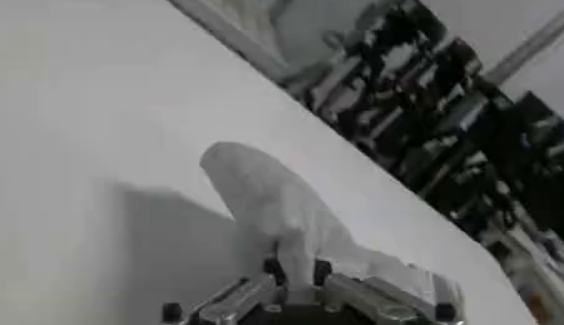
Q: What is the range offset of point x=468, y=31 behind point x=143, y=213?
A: 57.9 in.
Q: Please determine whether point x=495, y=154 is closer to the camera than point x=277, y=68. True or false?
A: False.
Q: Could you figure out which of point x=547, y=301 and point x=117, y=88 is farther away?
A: Point x=547, y=301.
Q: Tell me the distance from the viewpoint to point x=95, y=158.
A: 10.5 in.
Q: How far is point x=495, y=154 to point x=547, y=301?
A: 20.6 in.
